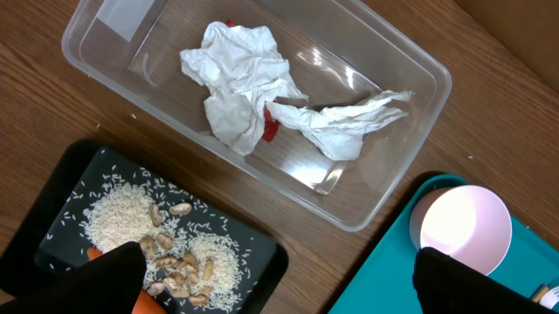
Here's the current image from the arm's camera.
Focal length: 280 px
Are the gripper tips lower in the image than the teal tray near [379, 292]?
No.

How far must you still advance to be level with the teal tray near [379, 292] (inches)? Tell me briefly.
It's 8 in.

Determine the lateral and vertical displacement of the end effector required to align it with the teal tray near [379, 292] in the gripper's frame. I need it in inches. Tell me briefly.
Shift it 5 in right and 10 in down.

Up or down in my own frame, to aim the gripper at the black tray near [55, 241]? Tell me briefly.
You'd move down.

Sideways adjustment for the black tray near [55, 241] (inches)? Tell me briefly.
That's 10 in left.

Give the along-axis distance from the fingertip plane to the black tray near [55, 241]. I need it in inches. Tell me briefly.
7 in more.

